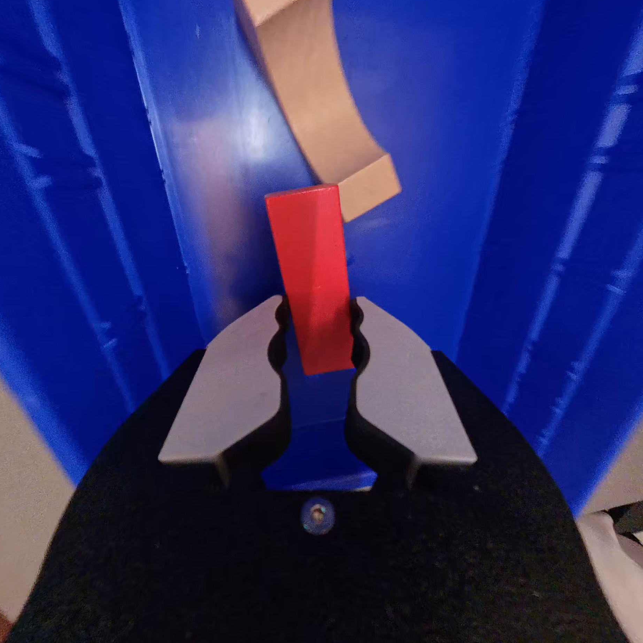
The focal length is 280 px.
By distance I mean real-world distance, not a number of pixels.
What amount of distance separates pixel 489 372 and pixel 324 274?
144mm

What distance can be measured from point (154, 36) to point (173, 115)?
0.084 ft

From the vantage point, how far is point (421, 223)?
16.9 cm

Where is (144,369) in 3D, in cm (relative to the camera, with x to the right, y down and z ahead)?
(-7.0, 1.9, 11.1)

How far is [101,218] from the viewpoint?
0.092 meters

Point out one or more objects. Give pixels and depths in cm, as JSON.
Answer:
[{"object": "tan arch block", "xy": [311, 98], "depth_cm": 12.6}, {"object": "red block", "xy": [308, 278], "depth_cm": 12.2}]

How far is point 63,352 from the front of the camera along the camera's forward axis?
0.245 feet

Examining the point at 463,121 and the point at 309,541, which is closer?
the point at 309,541

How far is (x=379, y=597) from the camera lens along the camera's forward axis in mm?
40

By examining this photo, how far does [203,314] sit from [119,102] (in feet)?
0.327

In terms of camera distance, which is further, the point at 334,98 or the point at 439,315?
the point at 439,315

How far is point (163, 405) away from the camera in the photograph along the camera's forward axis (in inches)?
2.87

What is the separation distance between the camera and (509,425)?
6.9 cm

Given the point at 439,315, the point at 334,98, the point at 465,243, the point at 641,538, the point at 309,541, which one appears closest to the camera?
the point at 309,541

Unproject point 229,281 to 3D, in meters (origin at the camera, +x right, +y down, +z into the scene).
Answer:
(-0.053, -0.023, 0.162)

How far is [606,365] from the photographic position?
12.8cm

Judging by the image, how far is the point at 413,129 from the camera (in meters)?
0.145

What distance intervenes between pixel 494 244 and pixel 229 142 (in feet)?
0.527
